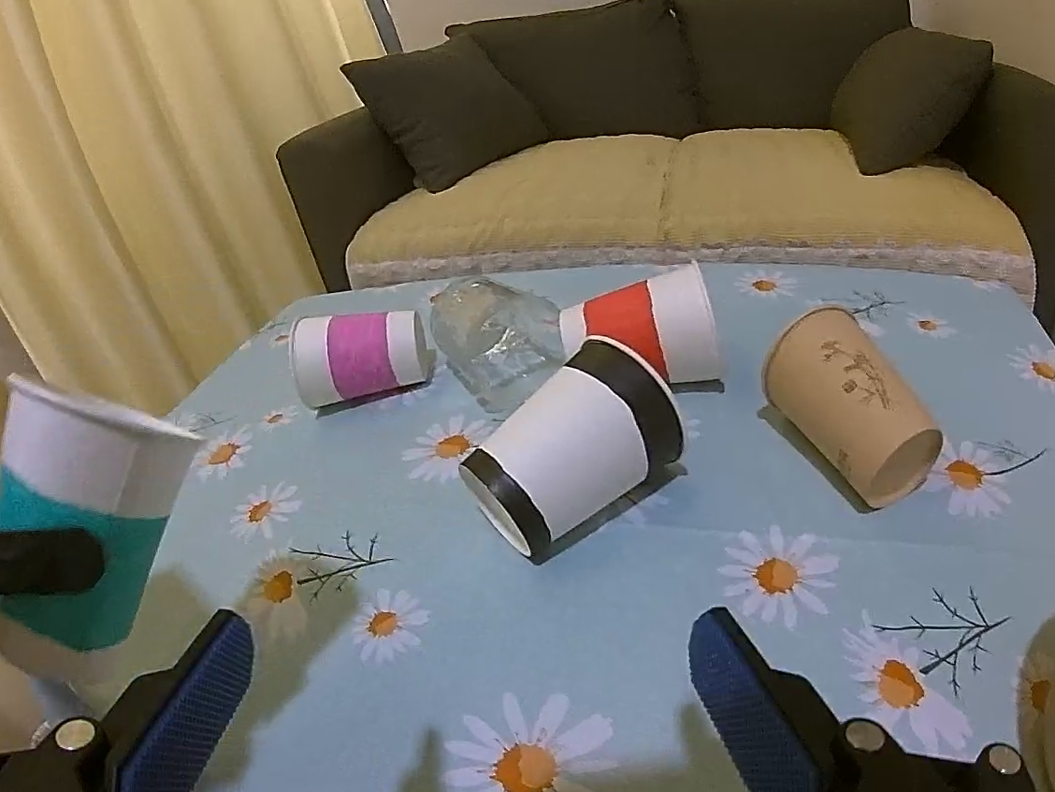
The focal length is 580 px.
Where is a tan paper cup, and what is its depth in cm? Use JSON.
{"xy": [853, 403], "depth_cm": 21.4}
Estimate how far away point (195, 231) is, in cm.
96.4
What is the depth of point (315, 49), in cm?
115.2
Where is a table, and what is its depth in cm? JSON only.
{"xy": [661, 638], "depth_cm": 21.8}
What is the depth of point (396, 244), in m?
0.92
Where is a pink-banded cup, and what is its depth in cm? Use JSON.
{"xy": [362, 357], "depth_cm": 39.6}
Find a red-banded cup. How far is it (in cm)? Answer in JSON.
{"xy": [652, 329], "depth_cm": 30.6}
